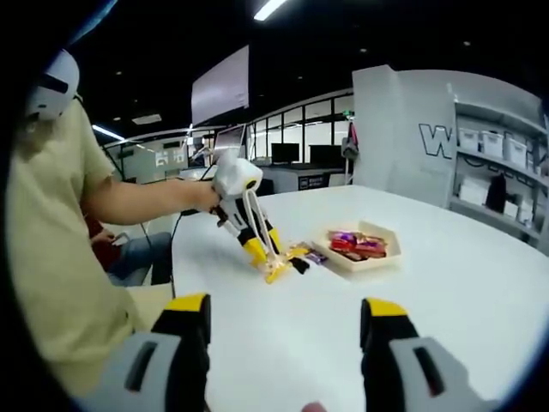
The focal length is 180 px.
Question: What distance separates point (330,123) from the camera?
(A) 350 cm (B) 100 cm (C) 187 cm
Answer: A

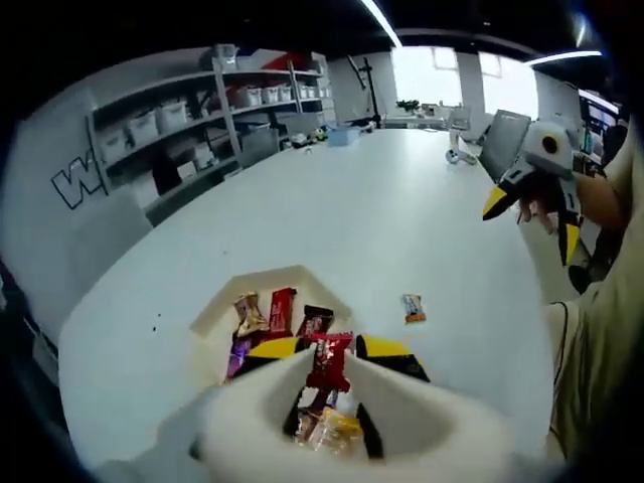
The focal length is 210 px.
Question: What distance separates point (368,186) from the camera?
(A) 99 cm (B) 19 cm (C) 33 cm (D) 58 cm
Answer: D

